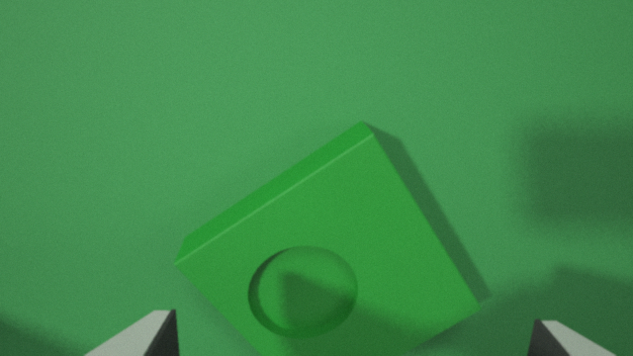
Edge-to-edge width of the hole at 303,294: 0.04 m
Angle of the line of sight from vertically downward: 21 degrees
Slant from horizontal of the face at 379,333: 0 degrees
